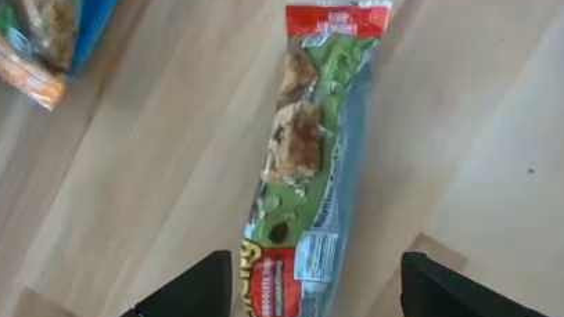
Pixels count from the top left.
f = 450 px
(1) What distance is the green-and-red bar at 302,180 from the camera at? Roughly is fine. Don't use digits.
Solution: fifteen centimetres
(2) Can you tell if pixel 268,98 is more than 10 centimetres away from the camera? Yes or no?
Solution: yes
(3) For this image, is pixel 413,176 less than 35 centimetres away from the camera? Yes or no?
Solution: yes
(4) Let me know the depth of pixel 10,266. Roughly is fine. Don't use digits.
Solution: eighteen centimetres
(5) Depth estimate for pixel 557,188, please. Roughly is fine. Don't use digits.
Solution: seventeen centimetres
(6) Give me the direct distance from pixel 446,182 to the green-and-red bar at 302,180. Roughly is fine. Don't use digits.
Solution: six centimetres
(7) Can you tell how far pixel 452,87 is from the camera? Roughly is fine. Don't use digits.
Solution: seventeen centimetres
